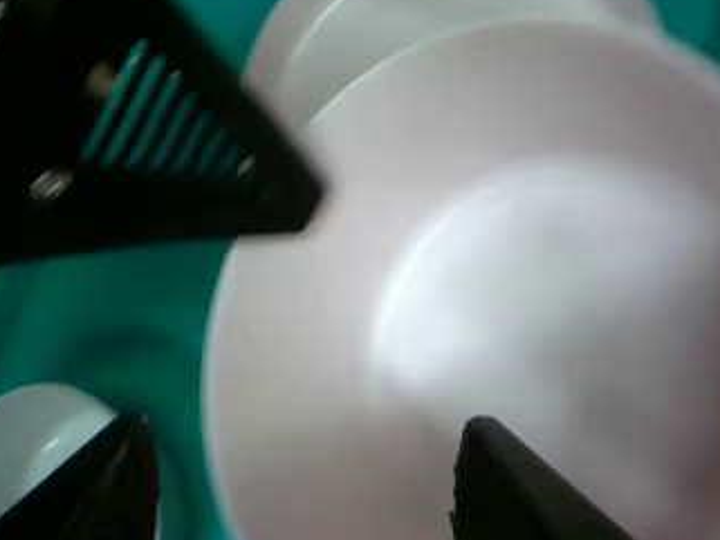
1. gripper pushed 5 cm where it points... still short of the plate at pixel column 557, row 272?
yes
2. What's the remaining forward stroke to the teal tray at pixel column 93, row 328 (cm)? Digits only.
23.9
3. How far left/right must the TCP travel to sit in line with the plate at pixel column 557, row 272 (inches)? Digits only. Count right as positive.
2.3
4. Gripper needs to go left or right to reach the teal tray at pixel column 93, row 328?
left
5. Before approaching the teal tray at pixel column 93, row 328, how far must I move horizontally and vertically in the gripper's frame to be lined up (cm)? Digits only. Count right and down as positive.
-11.0, 15.1
